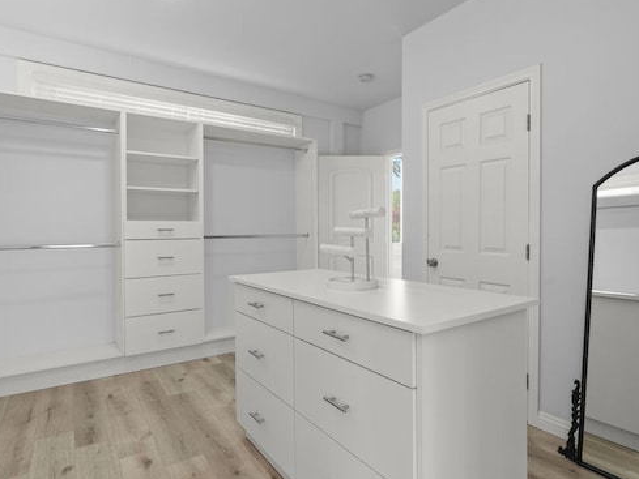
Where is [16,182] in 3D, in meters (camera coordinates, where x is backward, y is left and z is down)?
(-3.17, 2.32, -0.44)

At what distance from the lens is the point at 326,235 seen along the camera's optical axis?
450 centimetres

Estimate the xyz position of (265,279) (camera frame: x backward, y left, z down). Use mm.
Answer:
(-2013, 265, 203)

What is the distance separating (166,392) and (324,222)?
7.80 ft

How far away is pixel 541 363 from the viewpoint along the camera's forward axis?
2.22 metres

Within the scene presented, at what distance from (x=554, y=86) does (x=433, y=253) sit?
50.7 inches

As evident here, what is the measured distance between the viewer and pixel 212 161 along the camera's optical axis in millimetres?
4024

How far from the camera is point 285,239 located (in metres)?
4.48

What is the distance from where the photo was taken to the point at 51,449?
214 cm

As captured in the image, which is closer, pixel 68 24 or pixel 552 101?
pixel 552 101

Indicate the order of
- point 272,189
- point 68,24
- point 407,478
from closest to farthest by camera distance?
point 407,478, point 68,24, point 272,189

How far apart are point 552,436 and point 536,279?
2.82ft

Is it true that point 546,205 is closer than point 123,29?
Yes

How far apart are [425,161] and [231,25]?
69.3 inches

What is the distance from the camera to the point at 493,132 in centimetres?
246

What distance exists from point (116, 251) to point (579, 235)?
133 inches

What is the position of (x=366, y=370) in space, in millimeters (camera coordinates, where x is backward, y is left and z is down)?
(-1241, -150, 409)

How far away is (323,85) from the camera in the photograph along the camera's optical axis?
13.8 feet

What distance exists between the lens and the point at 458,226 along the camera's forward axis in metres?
2.69

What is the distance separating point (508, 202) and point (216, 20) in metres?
2.41

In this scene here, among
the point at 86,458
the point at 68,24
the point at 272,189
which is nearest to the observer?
the point at 86,458

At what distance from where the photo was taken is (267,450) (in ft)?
6.20
